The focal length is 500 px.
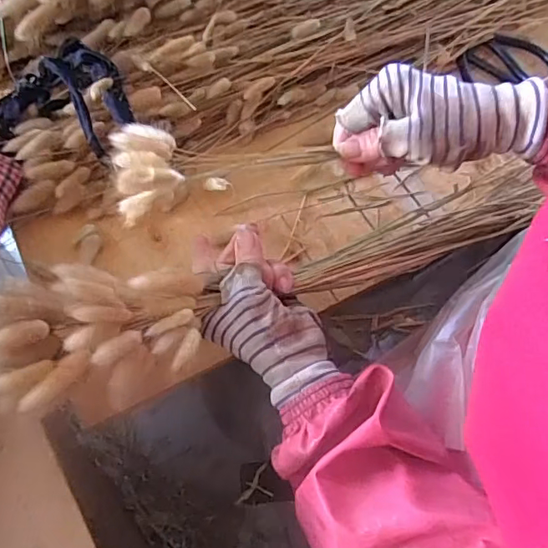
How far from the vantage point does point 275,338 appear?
13.33 inches

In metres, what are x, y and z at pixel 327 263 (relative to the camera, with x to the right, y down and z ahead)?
(0.043, -0.008, 0.409)

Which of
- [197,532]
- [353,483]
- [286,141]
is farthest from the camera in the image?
[197,532]

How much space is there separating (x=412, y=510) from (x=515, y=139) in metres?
0.24

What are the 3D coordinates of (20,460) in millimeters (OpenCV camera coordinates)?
(-176, 130, 345)

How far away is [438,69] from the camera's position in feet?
1.80

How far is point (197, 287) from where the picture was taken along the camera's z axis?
0.36 metres

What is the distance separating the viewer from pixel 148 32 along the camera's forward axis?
0.51 metres

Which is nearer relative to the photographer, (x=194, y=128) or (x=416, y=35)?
(x=194, y=128)

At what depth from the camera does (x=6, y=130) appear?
1.558 feet

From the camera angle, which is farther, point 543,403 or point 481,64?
point 481,64

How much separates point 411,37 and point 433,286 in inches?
10.80

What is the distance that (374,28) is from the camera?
1.742 ft

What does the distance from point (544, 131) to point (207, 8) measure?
0.35m

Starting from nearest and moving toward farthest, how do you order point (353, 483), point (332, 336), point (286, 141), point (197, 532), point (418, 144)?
point (353, 483) → point (418, 144) → point (332, 336) → point (286, 141) → point (197, 532)

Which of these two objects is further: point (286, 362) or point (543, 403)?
point (286, 362)

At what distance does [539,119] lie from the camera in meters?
0.33

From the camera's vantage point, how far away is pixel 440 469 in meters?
0.30

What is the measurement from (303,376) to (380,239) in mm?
150

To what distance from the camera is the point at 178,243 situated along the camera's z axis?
46.2 cm

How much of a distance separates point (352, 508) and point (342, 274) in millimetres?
178

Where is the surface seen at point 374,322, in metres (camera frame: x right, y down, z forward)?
(0.090, 0.044, 0.454)

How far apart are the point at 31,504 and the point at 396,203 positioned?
386mm
